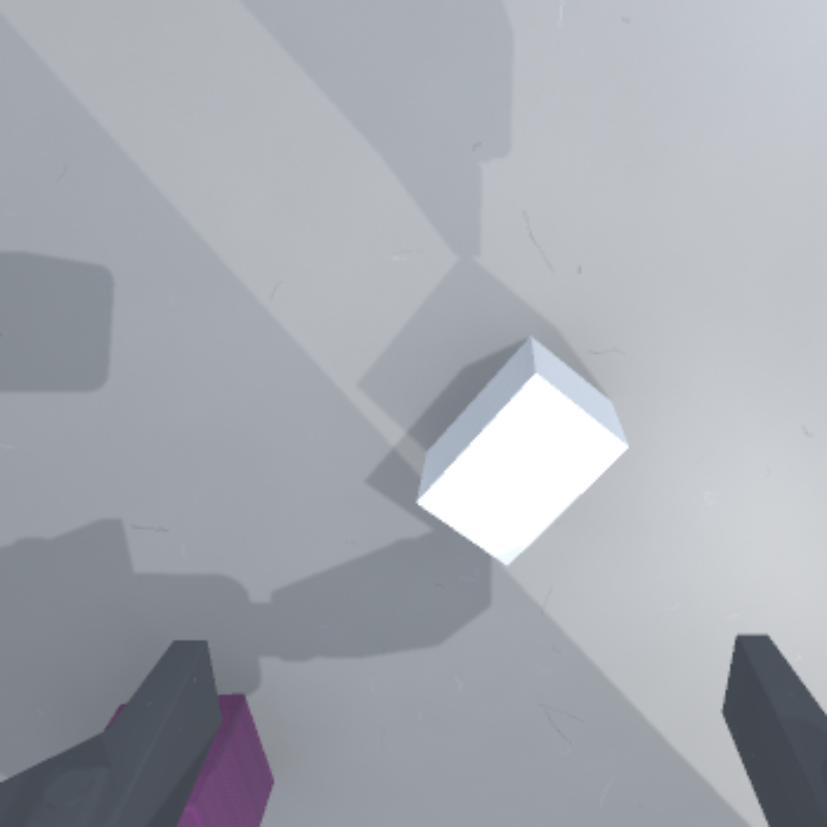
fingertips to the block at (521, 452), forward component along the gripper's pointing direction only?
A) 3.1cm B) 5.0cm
B)
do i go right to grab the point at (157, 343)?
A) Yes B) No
B)
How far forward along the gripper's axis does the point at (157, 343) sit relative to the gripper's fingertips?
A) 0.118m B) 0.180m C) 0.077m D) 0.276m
C)
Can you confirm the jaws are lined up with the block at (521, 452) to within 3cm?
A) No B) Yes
B)
